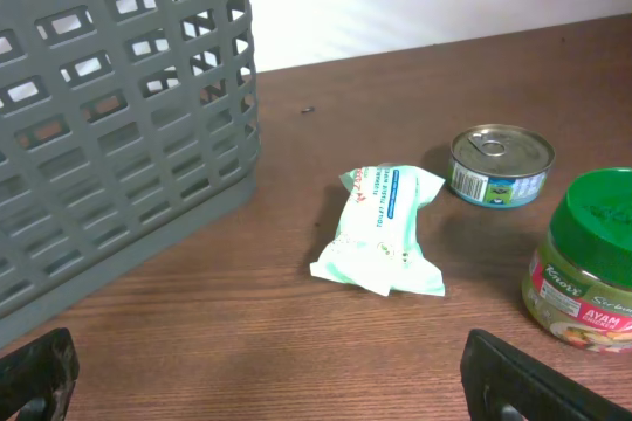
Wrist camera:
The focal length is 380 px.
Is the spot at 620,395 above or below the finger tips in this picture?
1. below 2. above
1. below
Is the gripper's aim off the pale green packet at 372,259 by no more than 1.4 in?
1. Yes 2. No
2. No
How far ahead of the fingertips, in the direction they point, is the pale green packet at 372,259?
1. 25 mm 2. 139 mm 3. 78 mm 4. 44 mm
2. 139 mm
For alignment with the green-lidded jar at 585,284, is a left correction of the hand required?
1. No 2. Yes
1. No
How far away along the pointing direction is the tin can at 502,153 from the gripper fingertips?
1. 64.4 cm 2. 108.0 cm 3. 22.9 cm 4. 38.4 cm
3. 22.9 cm
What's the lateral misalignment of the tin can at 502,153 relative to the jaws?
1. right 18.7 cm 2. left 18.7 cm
1. right 18.7 cm
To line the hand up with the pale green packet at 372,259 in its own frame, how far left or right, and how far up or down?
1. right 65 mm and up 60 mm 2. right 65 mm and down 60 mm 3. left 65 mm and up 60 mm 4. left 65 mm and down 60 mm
2. right 65 mm and down 60 mm
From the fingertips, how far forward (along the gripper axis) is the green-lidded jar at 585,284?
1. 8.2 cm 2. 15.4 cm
1. 8.2 cm
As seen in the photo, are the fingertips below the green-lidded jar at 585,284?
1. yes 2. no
1. yes
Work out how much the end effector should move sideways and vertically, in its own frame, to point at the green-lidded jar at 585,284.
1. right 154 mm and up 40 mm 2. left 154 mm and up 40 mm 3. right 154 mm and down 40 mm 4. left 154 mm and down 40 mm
3. right 154 mm and down 40 mm
